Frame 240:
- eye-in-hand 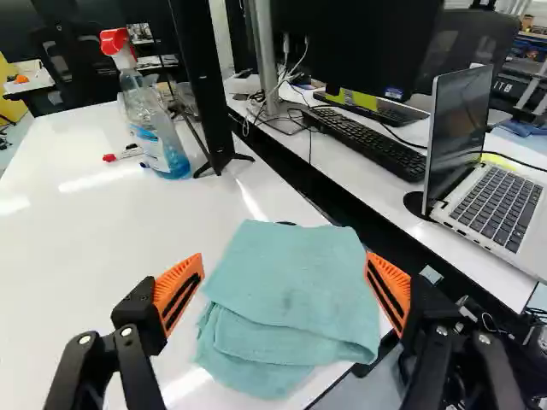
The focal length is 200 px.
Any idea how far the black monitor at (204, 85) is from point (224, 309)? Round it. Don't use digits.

Thirty-three centimetres

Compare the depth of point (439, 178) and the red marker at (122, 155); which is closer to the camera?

Point (439, 178)

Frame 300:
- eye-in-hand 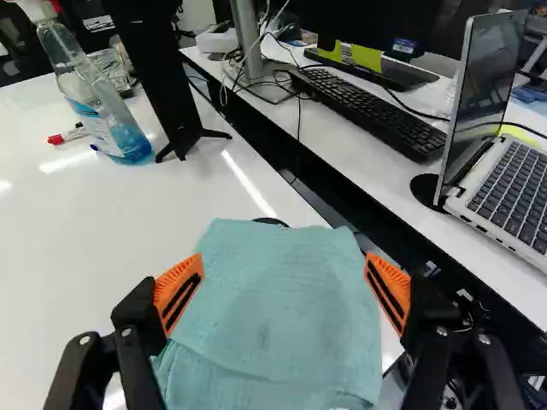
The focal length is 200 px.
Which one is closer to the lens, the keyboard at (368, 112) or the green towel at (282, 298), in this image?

The green towel

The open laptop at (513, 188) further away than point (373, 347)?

Yes

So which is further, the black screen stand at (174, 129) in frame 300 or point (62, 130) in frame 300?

Point (62, 130) in frame 300

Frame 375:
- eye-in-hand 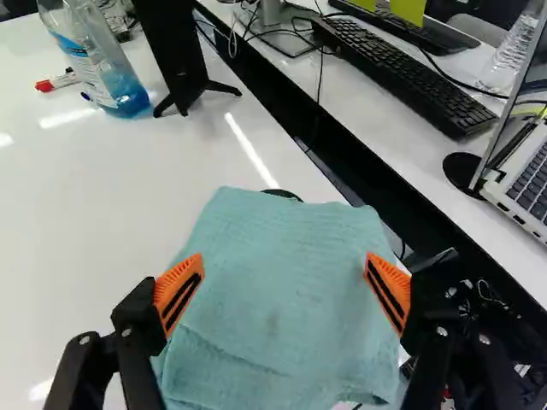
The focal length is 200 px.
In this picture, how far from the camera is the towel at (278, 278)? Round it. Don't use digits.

Nineteen centimetres

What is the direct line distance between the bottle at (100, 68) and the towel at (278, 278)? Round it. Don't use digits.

Thirty-six centimetres

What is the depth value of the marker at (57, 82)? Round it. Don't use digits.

Thirty-eight centimetres

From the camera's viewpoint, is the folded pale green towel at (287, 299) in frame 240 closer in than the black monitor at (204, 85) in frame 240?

Yes

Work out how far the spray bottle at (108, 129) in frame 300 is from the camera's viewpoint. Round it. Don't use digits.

Thirty-three centimetres

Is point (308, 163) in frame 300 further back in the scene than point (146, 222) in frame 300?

Yes

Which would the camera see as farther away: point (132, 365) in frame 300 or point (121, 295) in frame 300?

Point (121, 295) in frame 300

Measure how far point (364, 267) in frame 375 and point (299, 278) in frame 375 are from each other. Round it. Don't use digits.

Six centimetres

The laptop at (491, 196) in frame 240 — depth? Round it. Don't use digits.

Forty centimetres

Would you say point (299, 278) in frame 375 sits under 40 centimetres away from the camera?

Yes

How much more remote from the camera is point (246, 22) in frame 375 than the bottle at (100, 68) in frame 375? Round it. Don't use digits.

Twenty-four centimetres

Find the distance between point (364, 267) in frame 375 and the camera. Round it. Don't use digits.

Eighteen centimetres

